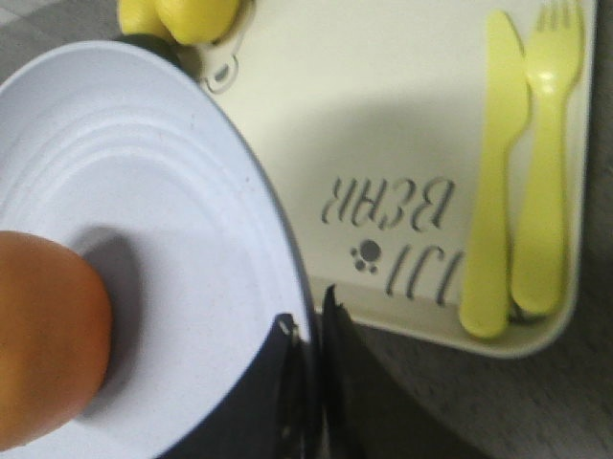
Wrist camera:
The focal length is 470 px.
1. How far away from the viewer does point (59,353) sit, in inches? Format: JSON
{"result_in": 5.7}
2. Could you tell me how far apart point (58,302) and point (40,161) really are, in inches? Format: JSON
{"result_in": 2.6}
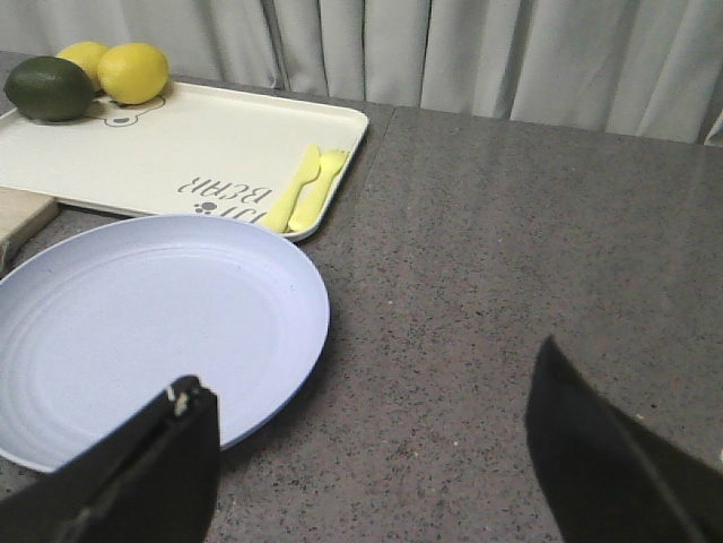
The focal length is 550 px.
3. How far away from the viewer does point (491,387) sit, in inches? Format: JSON
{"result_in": 14.4}
4. Could you tell me how far apart point (381,101) and point (332,43) really are, in inches? Format: JSON
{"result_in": 3.6}
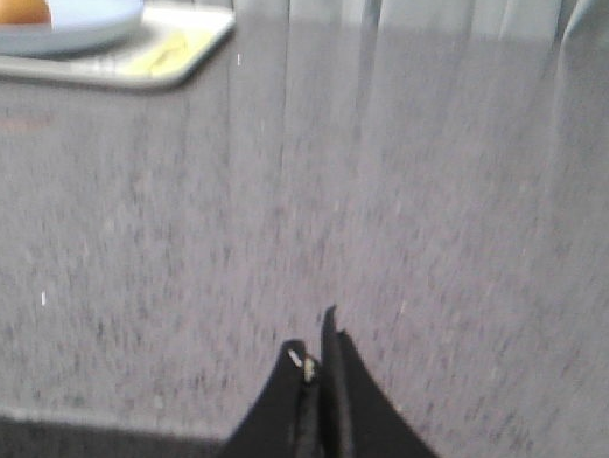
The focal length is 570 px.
5. How far away from the viewer does point (408,438) sit, in inches? Format: JSON
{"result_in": 3.0}
6. Could you tell me how far apart point (112,125) and point (422,409) really are, in inches? Format: JSON
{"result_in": 11.3}
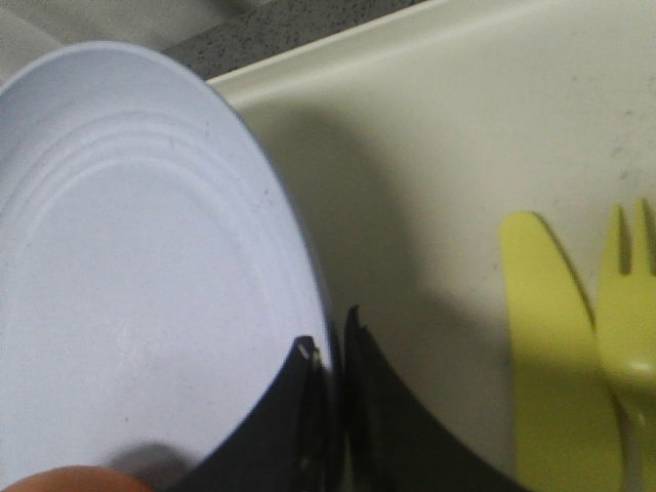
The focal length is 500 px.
7. How far away from the viewer does point (319,461) sit, in inches? Format: JSON
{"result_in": 3.7}
8. Could you tell me how far apart point (319,461) and point (26,197) really are, in inches? Format: JSON
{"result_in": 6.7}
